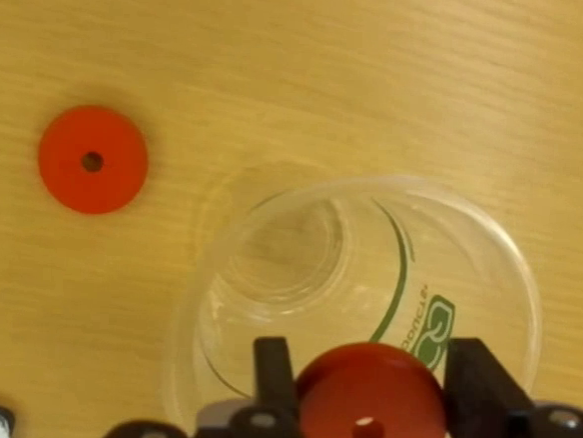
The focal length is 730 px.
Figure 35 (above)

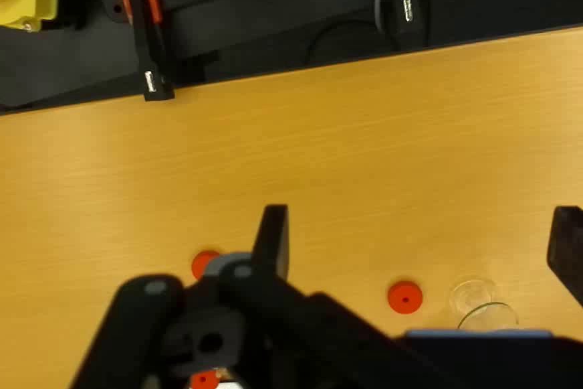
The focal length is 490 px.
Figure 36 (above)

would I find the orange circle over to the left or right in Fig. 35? left
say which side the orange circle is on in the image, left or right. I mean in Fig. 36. right
